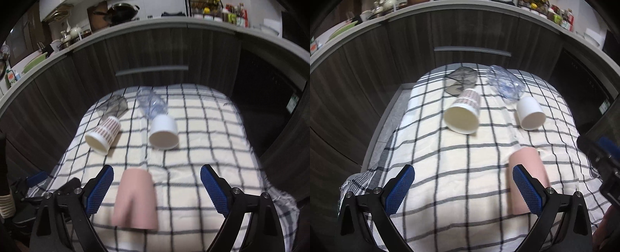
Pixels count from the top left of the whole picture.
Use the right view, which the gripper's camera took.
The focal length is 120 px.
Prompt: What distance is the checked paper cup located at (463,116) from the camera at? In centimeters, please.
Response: Close to 22.1 cm.

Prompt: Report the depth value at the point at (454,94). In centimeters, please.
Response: Maybe 32.7 cm.

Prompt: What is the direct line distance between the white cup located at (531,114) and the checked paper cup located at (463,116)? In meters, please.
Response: About 0.148 m.

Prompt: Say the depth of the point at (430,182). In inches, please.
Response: Approximately 7.8 in.

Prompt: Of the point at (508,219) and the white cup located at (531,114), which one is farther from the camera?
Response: The more distant is the white cup located at (531,114).

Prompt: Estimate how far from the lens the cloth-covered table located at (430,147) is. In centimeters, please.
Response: It's about 23.8 cm away.

